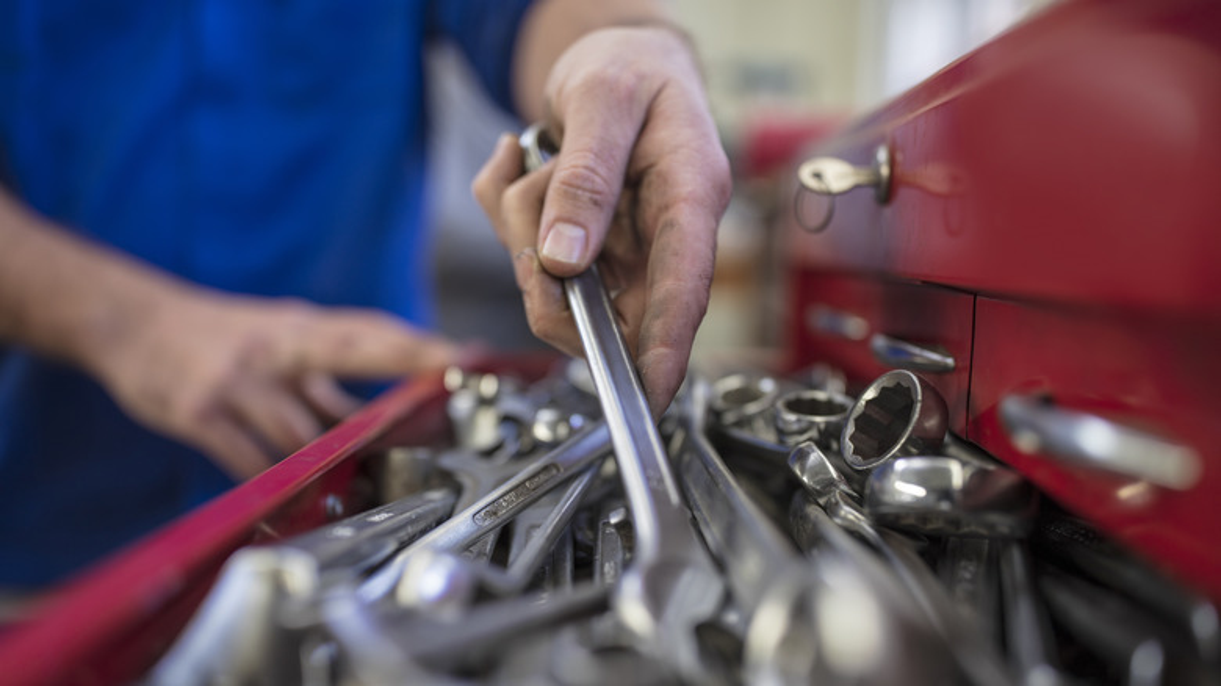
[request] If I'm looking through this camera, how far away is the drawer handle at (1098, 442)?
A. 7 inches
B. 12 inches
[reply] B. 12 inches
